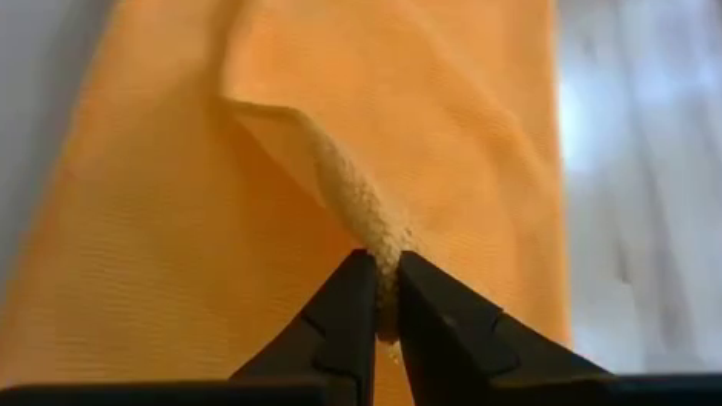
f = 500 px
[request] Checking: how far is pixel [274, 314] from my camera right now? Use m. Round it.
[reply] 0.16 meters
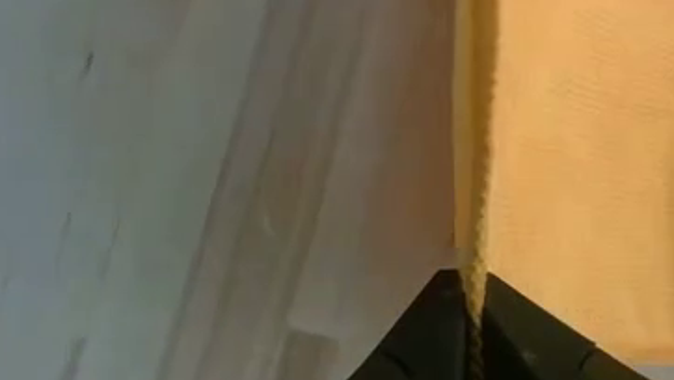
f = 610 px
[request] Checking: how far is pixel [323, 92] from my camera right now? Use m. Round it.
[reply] 0.15 meters
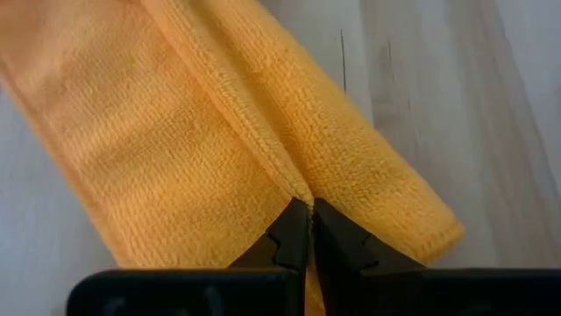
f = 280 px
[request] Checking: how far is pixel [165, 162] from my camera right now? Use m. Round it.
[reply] 0.11 meters
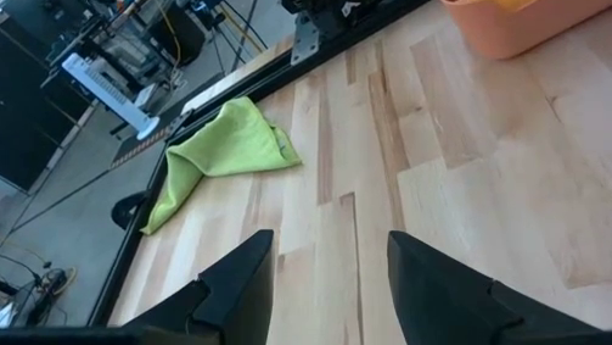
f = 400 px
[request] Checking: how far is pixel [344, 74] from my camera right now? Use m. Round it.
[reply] 0.53 meters
